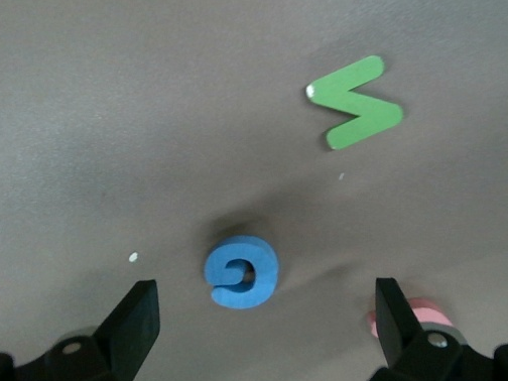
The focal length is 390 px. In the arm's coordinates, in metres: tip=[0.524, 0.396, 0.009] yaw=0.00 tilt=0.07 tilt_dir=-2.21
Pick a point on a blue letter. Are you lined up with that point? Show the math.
Blue letter: pixel (242, 270)
Where the gripper would land: (267, 282)
Offset right in the image: about -0.011 m
Offset up in the image: about 0.004 m
Image right, in the arm's axes = (cos(yaw), sin(yaw)) = (cos(0.00), sin(0.00)) = (1.000, 0.000)
Image up, in the arm's axes = (-sin(yaw), cos(yaw)) = (0.000, 1.000)
Move = offset right * image right + offset up * image up = -0.011 * (1.000, 0.000) + 0.004 * (0.000, 1.000) = (-0.011, 0.004) m
Target = tip + move = (0.524, 0.396) + (-0.011, 0.004) = (0.513, 0.400) m
Length of the move = sqrt((-0.011)^2 + 0.004^2) = 0.012 m
Lined up (within 0.02 m)? 0.012 < 0.02, so yes
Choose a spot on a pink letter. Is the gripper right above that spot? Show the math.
Pink letter: pixel (434, 316)
Where the gripper would land: (267, 282)
Offset right in the image: about 0.073 m
Offset up in the image: about -0.017 m
Image right, in the arm's axes = (cos(yaw), sin(yaw)) = (cos(0.00), sin(0.00)) = (1.000, 0.000)
Image up, in the arm's axes = (-sin(yaw), cos(yaw)) = (0.000, 1.000)
Move = offset right * image right + offset up * image up = 0.073 * (1.000, 0.000) + (-0.017) * (0.000, 1.000) = (0.073, -0.017) m
Target = tip + move = (0.524, 0.396) + (0.073, -0.017) = (0.597, 0.379) m
Length of the move = sqrt(0.073^2 + (-0.017)^2) = 0.075 m
Lined up (within 0.02 m)? 0.075 >= 0.02, so no
